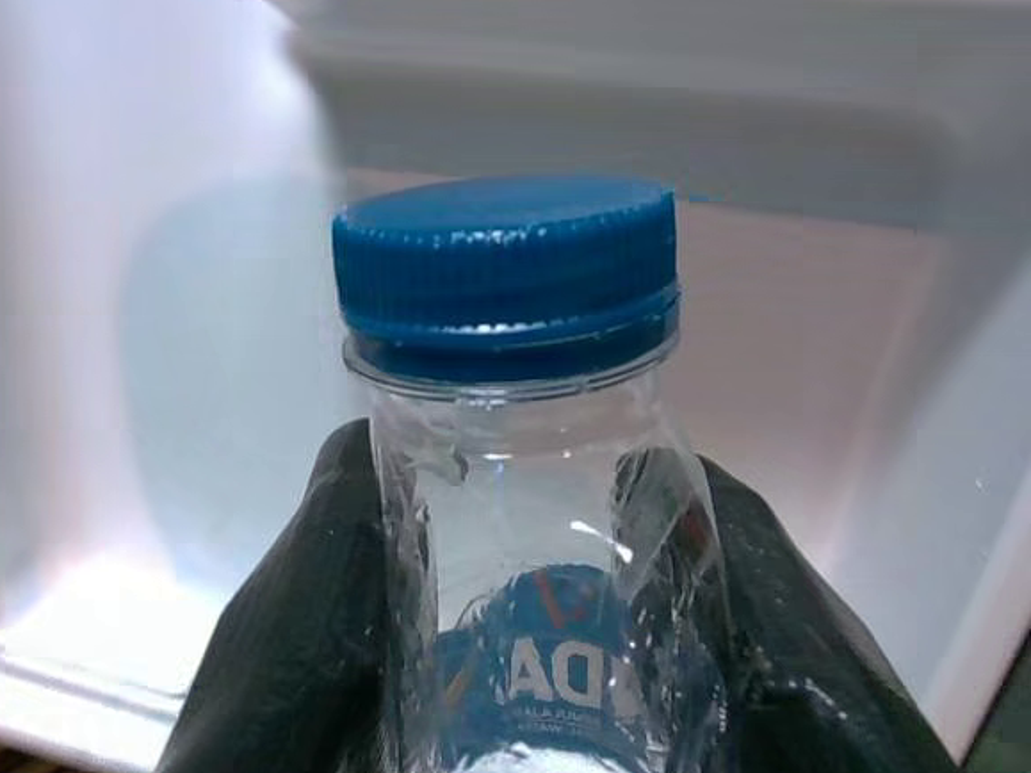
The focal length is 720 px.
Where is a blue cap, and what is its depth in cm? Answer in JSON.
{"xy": [483, 280], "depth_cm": 5.9}
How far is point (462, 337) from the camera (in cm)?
6.2
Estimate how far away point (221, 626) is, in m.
0.062
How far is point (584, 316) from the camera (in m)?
0.060
